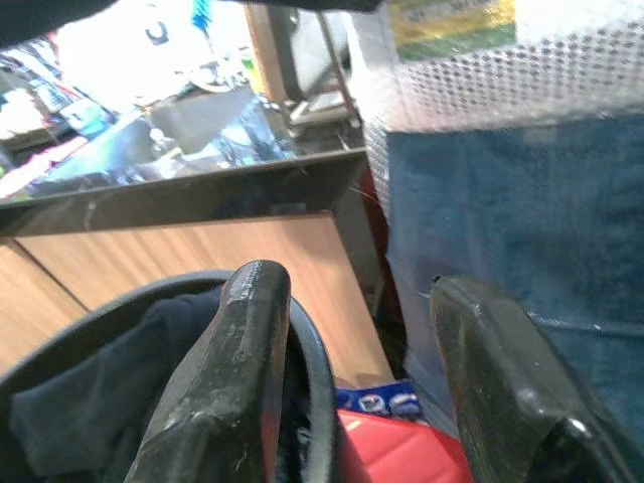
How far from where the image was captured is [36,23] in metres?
0.209

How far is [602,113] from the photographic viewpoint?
27.1 cm

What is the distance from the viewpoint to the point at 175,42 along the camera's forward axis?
3.309 feet

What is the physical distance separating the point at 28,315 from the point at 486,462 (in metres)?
1.163

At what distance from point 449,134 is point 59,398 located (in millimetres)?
334

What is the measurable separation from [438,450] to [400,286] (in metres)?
0.209

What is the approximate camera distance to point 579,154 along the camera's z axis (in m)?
0.296

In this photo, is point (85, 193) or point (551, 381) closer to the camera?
point (551, 381)

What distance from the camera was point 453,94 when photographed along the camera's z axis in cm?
30.4

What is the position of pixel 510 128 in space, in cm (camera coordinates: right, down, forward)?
(14.2, -8.5, 30.5)

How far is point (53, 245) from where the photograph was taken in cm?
92.6

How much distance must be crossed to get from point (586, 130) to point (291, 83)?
31.6cm

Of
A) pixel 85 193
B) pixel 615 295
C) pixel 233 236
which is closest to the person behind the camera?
pixel 615 295

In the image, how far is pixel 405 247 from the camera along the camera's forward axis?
45.1 centimetres

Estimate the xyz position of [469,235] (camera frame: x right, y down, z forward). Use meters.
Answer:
(0.137, -0.003, 0.379)

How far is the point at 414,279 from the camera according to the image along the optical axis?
0.467 m

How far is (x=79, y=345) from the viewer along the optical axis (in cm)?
30.7

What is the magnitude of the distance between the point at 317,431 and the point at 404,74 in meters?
0.263

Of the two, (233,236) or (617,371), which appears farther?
(233,236)

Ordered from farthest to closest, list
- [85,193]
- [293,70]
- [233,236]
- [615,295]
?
[85,193] → [233,236] → [293,70] → [615,295]

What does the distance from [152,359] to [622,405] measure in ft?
1.419

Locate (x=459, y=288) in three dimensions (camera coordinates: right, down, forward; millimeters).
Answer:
(29, 10, 85)

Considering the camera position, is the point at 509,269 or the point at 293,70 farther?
the point at 293,70
